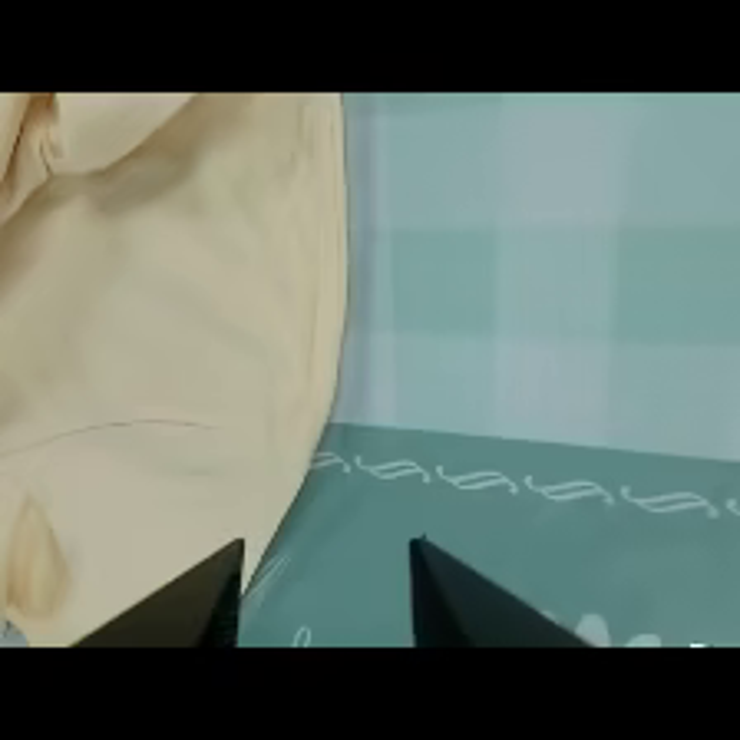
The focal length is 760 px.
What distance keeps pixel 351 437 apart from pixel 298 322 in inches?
2.17

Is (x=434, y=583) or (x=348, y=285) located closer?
(x=434, y=583)

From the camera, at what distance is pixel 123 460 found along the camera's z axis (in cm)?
38.0

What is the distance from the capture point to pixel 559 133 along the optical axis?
0.256 metres

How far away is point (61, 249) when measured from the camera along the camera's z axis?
344 millimetres

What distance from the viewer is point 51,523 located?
0.406 metres

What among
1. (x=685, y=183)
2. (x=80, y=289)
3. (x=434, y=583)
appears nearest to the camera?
(x=434, y=583)

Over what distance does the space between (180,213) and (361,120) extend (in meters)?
0.087

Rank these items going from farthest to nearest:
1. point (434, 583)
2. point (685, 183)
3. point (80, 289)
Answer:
1. point (80, 289)
2. point (685, 183)
3. point (434, 583)

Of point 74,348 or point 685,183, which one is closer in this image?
point 685,183

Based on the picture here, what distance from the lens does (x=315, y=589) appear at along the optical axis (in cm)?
36.6

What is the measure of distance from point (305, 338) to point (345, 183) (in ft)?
0.216

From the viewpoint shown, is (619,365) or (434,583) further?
(619,365)

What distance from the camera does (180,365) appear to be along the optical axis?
0.347 meters

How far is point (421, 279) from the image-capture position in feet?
0.956

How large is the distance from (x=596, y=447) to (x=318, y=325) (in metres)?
0.120

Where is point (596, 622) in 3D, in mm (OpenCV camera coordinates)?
(114, 88, 315)

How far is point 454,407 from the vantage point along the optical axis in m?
0.306

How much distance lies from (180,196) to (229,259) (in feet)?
0.107

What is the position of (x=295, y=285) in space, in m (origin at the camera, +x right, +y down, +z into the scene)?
(-0.010, -0.052, 0.311)

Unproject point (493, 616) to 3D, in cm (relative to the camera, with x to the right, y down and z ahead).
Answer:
(3.3, 3.9, 14.5)

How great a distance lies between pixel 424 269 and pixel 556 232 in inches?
1.95

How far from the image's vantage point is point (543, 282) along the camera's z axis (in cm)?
27.5
